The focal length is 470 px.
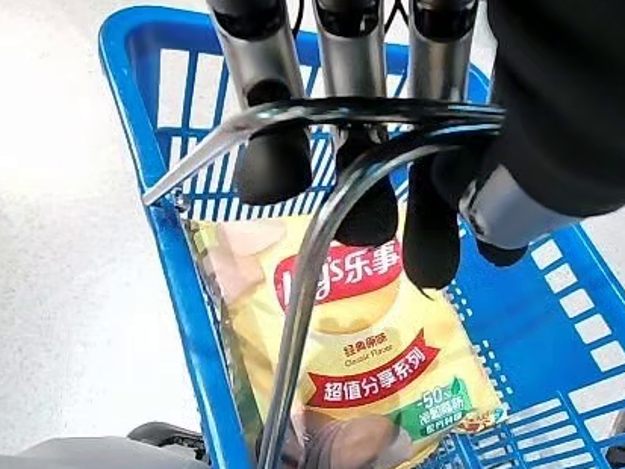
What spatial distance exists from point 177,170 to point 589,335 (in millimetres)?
339

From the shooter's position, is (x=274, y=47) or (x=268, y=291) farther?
(x=268, y=291)

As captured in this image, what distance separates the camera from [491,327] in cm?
40.1

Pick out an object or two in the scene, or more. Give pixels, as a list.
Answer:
- basket (593,354)
- snack bag (351,369)

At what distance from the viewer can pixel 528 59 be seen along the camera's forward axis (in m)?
0.060

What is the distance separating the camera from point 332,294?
0.328 metres

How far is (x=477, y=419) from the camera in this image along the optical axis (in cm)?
33.7

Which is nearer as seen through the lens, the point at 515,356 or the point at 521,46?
the point at 521,46

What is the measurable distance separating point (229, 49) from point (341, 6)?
1.15 inches

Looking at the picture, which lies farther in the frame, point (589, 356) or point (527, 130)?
point (589, 356)

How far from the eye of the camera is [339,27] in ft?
0.390

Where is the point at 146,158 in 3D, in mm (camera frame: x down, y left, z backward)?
(-35, 75, -225)

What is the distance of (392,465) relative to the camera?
30.4 centimetres

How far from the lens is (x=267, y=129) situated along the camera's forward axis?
11.5 cm

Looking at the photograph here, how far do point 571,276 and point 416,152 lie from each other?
0.312 metres

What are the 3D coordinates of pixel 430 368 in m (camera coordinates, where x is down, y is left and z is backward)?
(0.097, -0.085, -0.332)

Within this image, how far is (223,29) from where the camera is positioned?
11.6 cm

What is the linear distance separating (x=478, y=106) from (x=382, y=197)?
0.121 feet
